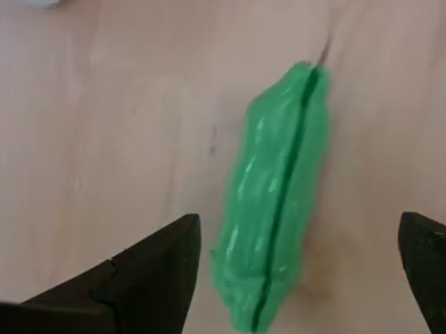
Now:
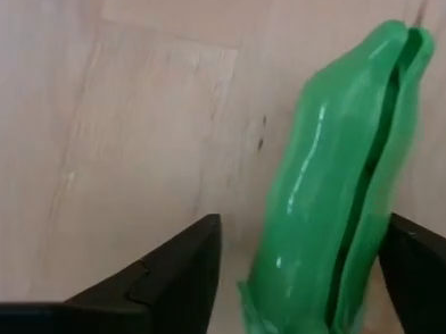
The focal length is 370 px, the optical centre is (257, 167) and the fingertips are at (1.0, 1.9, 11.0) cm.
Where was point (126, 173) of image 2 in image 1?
[116, 177]
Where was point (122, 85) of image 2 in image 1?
[109, 114]
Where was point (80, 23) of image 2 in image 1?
[75, 70]
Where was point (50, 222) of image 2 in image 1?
[63, 218]
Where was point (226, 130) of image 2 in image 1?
[186, 140]
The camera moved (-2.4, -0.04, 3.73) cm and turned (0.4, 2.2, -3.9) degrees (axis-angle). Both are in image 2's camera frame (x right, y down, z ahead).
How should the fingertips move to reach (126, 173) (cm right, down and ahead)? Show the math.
Match in image 1: (116, 177)
Lens distortion: small
Without the rotation = (116, 177) rotated by (-0.4, -2.2, 3.9) degrees = (99, 170)
Parallax in x = 99 - 126 = -27 px
Pixels from centre = 99 - 257 = -158 px
Depth = (focal length * move right - pixels from centre * move ahead) / parallax = (370 * (-2.4) - (-158) * 3.73) / (-27) = (-888 - (-589.34)) / (-27) = -298.66 / (-27) = 11.1 cm
Right of the camera = (x - centre x) * depth / focal length = (126 - 257) * 11.1 / 370 = -3.9 cm
Down from the camera = (y - centre y) * depth / focal length = (173 - 167) * 11.1 / 370 = 0.2 cm
Offset = (right, down, depth) - fingertips = (-3.9, 0.2, 11.1) - (1.0, 1.9, 11.0) = (-4.9, -1.7, 0.1) cm
Would the fingertips close on that exact spot? maybe
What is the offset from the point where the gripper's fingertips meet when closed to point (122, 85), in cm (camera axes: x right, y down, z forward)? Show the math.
Match in image 1: (109, 114)
Lens distortion: small
Without the rotation = (109, 114) rotated by (-0.4, -2.2, 3.9) degrees = (96, 105)
Parallax in x = 96 - 122 = -26 px
Pixels from centre = 96 - 257 = -161 px
Depth = (focal length * move right - pixels from centre * move ahead) / parallax = (370 * (-2.4) - (-161) * 3.73) / (-26) = (-888 - (-600.53)) / (-26) = -287.47 / (-26) = 11.1 cm
Right of the camera = (x - centre x) * depth / focal length = (122 - 257) * 11.1 / 370 = -4.0 cm
Down from the camera = (y - centre y) * depth / focal length = (85 - 167) * 11.1 / 370 = -2.5 cm
Offset = (right, down, depth) - fingertips = (-4.0, -2.5, 11.1) - (1.0, 1.9, 11.0) = (-5.0, -4.4, 0.1) cm
Would the fingertips close on that exact spot? no
